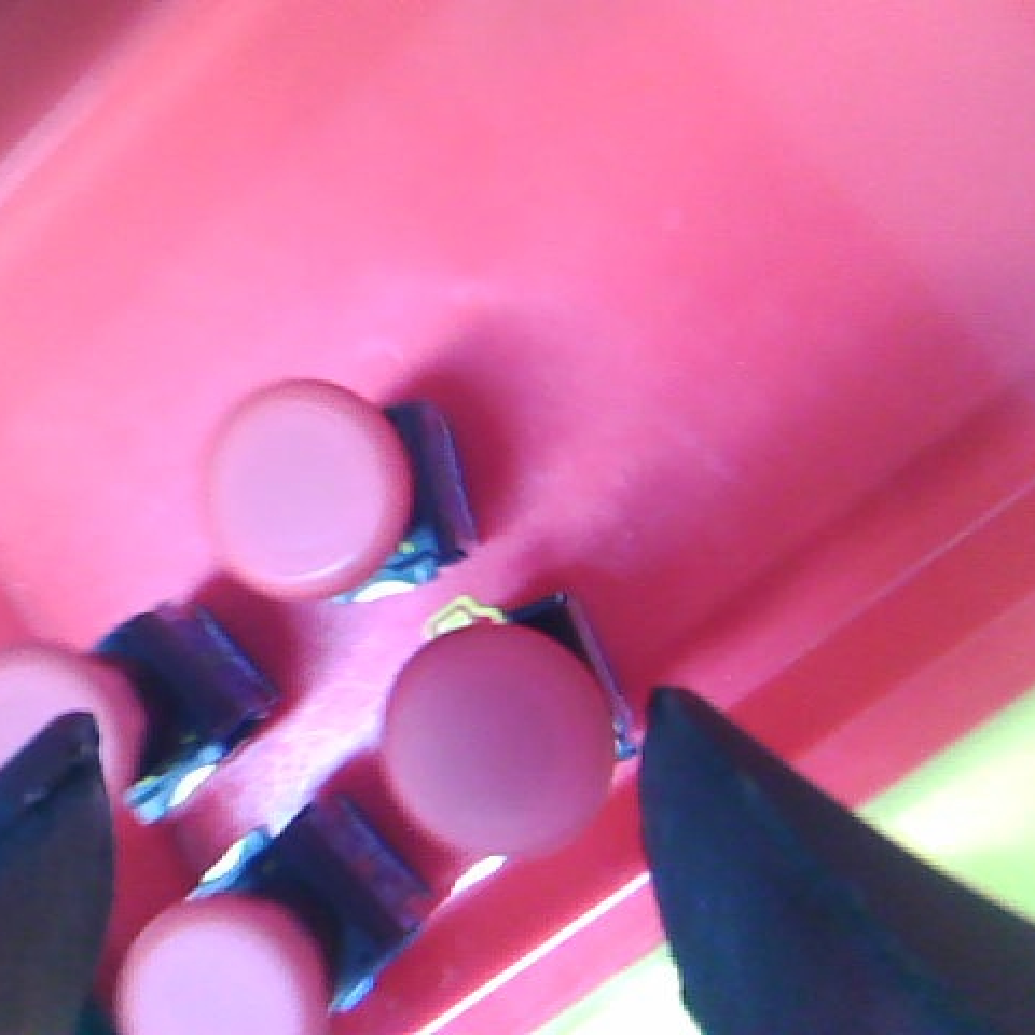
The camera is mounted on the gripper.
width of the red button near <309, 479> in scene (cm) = 4
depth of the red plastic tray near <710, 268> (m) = 0.24
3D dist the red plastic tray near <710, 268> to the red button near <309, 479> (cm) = 11
